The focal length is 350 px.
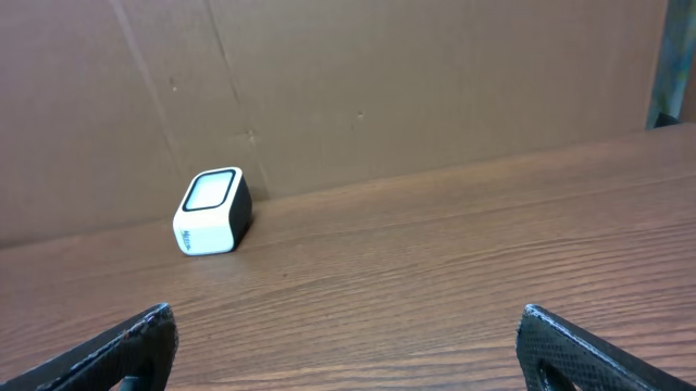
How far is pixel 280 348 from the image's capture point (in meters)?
0.334

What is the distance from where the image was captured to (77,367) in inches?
2.45

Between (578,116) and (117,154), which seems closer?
(578,116)

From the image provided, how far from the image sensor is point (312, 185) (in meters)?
0.649

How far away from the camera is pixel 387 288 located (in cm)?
37.7

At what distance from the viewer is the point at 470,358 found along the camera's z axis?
283mm

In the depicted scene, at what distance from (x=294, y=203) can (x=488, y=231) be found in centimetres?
32.9

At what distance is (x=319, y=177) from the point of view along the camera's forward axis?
64.2 centimetres

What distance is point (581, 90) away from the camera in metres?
0.563

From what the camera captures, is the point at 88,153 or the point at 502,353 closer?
the point at 502,353

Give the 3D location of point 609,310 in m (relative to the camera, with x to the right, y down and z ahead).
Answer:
(0.225, 0.099, 0.296)

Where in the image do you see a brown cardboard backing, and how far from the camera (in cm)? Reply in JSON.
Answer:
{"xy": [435, 88], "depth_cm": 56.9}

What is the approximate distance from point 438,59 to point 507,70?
0.363 ft

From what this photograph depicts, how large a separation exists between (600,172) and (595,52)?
19.0 centimetres

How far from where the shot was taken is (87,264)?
1.889 feet

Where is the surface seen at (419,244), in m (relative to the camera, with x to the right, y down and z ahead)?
(0.092, 0.063, 0.436)

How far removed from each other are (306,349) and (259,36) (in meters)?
0.456

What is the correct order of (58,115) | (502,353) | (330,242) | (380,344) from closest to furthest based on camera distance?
1. (502,353)
2. (380,344)
3. (330,242)
4. (58,115)
